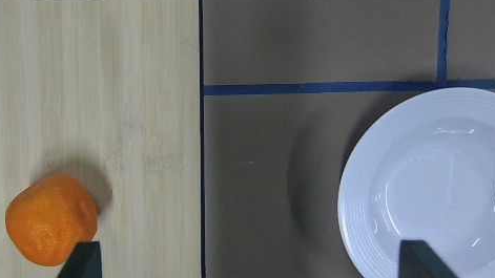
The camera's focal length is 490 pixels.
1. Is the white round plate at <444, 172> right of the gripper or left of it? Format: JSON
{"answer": "right"}
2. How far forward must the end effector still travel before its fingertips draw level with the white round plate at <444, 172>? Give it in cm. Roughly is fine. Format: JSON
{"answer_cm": 32}
